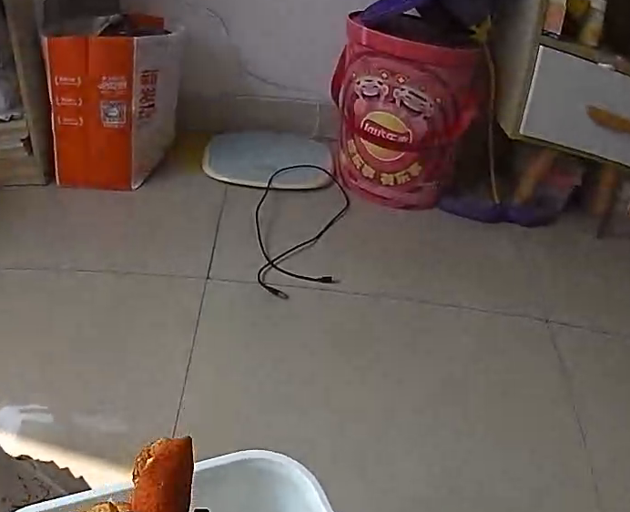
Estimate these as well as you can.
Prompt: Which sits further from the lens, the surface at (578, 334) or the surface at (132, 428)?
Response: the surface at (578, 334)

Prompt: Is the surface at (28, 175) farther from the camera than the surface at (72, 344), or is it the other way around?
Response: the surface at (28, 175)

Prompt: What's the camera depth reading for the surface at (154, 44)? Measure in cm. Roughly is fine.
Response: 97 centimetres

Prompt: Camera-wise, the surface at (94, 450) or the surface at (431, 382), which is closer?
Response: the surface at (94, 450)

